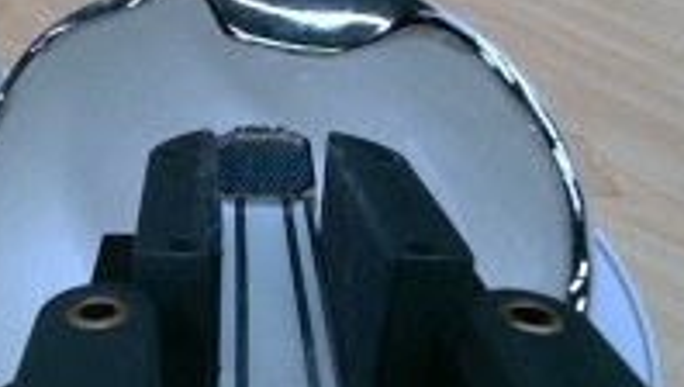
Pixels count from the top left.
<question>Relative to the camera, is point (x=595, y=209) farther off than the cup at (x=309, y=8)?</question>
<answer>yep</answer>
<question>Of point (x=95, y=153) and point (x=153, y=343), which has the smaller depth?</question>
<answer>Between point (x=153, y=343) and point (x=95, y=153), the nearer to the camera turns out to be point (x=153, y=343).</answer>
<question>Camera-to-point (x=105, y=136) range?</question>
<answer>The depth of point (x=105, y=136) is 19.1 cm.</answer>
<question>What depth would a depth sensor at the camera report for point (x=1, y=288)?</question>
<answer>The distance between the lens and point (x=1, y=288) is 16.3 cm.</answer>
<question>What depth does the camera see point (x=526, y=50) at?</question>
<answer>Point (x=526, y=50) is at a depth of 31.3 cm.</answer>
